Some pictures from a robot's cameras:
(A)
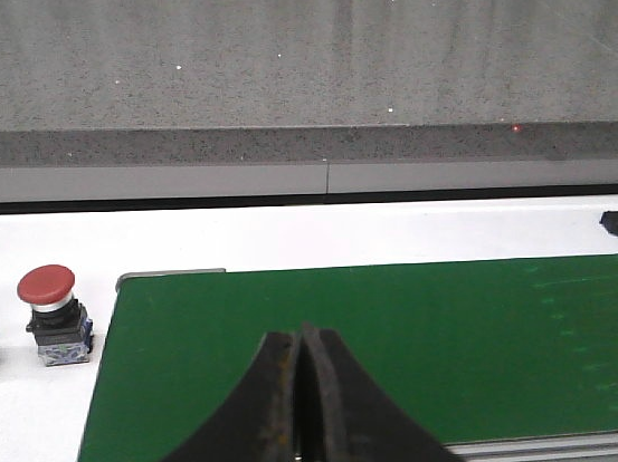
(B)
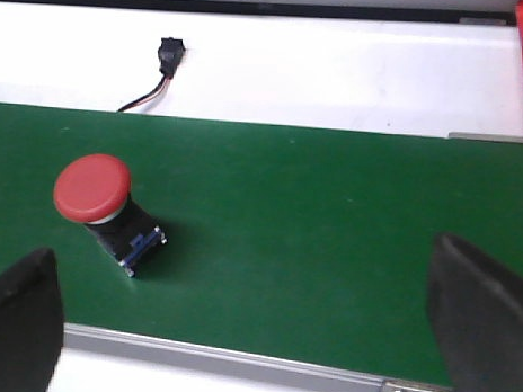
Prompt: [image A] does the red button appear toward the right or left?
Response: left

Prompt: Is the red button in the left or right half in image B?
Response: left

